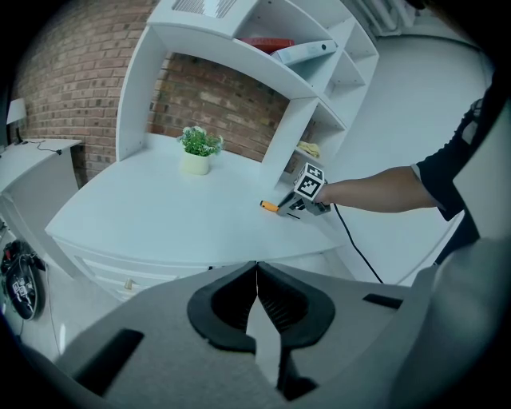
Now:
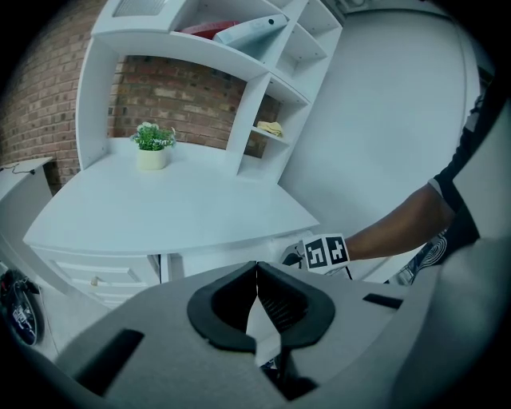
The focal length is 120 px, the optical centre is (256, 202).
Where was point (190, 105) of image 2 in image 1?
[233, 115]
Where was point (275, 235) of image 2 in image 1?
[313, 252]
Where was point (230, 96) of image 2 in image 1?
[271, 111]
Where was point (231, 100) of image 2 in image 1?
[271, 115]
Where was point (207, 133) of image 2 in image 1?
[246, 144]
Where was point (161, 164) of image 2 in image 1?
[204, 169]
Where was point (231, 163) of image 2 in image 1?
[268, 178]
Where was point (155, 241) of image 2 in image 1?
[217, 253]
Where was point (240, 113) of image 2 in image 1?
[281, 130]
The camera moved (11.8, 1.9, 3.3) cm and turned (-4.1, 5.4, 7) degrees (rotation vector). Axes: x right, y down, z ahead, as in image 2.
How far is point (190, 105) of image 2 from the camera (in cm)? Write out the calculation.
Same point in image 1: (233, 115)
Lens distortion: too large to triangulate
Estimated depth ≈ 51.7 cm
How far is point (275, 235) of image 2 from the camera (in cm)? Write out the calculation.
Same point in image 1: (313, 252)
Lens distortion: too large to triangulate
Estimated depth ≈ 37.4 cm
